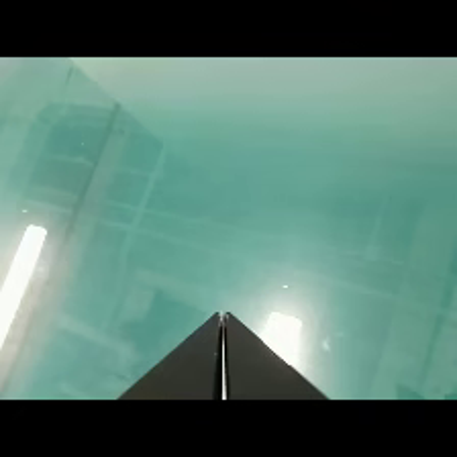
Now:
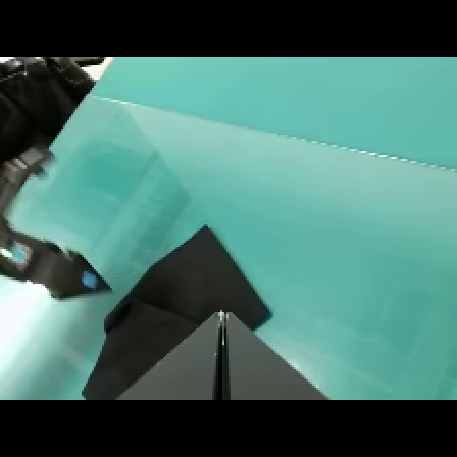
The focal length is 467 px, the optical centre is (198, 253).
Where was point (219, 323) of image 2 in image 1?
on the gripper
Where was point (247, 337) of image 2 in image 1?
on the gripper
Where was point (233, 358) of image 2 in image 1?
on the gripper
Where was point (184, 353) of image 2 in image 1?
on the gripper
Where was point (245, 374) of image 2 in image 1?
on the gripper
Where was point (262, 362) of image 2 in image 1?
on the gripper
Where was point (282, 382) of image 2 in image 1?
on the gripper
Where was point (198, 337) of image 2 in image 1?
on the gripper
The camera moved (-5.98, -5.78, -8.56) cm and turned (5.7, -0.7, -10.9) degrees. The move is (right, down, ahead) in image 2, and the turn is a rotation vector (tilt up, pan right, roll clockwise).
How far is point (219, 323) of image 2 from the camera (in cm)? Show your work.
In image 1: it moves with the camera, so can't triangulate
Depth: about 15.6 cm
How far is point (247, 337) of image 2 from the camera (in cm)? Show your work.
In image 1: it moves with the camera, so can't triangulate
Depth: about 14.4 cm
